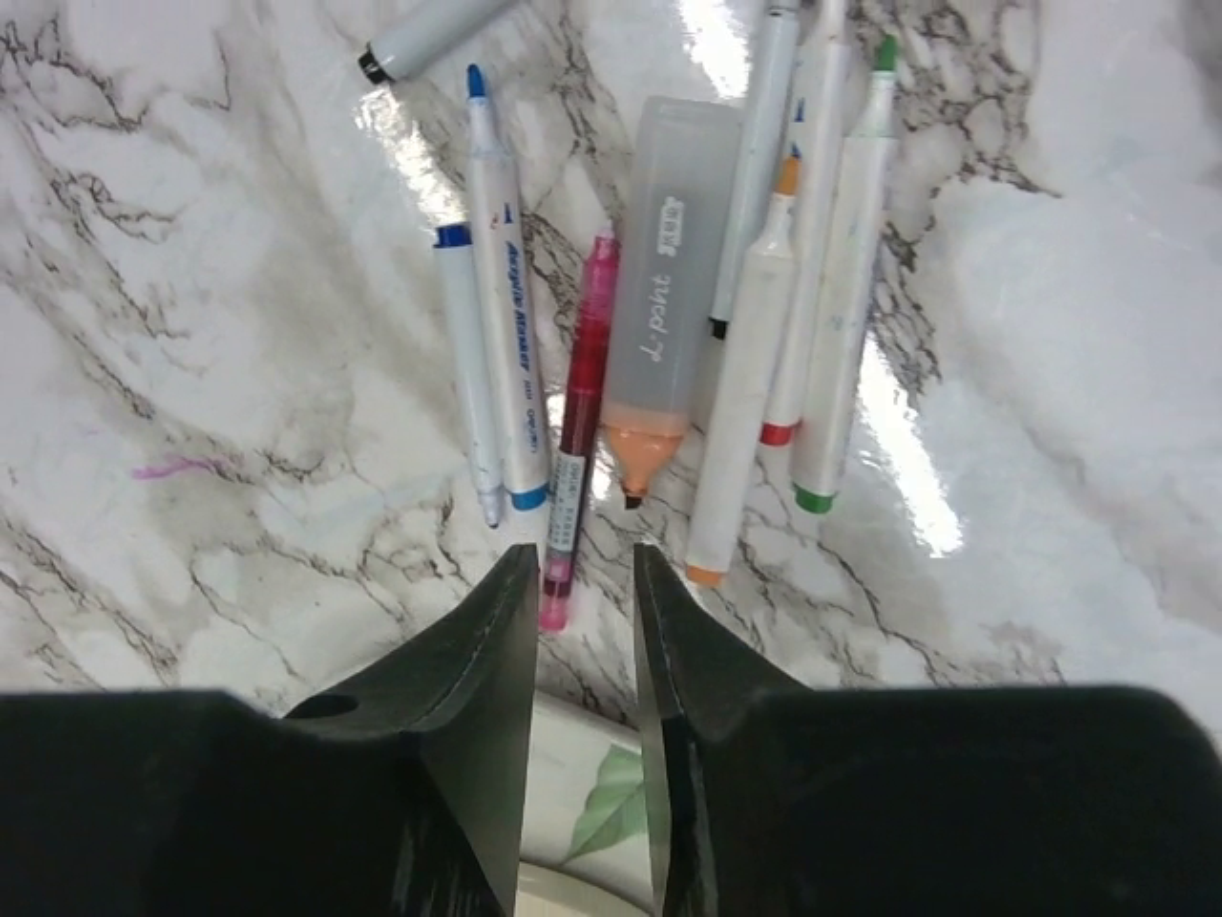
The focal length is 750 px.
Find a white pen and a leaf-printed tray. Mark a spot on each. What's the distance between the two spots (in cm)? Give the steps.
White pen: at (493, 201), depth ≈ 18.3 cm
Leaf-printed tray: at (583, 826), depth ≈ 25.9 cm
Offset in the image plane ≈ 19.1 cm
Depth offset = 25.9 - 18.3 = 7.6 cm
Total distance = √(offset in the image plane² + depth offset²) = √(19.1² + 7.6²) = 20.6 cm
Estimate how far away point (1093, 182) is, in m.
0.170
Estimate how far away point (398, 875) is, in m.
0.063
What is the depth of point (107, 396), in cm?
22.7
